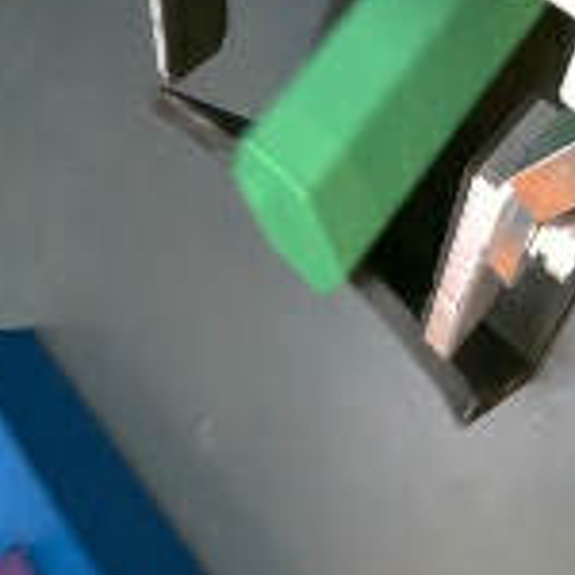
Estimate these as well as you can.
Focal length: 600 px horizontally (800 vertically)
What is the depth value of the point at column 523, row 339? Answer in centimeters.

19.6 centimeters or so.

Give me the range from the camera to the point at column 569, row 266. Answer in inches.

It's 7.4 inches away.

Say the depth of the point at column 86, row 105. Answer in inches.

About 12.6 inches.

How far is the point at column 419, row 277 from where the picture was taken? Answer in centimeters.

I'd estimate 19.4 centimeters.

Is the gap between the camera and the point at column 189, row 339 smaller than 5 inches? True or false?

False.

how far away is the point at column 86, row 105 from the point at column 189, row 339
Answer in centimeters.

Estimated: 11.8 centimeters.

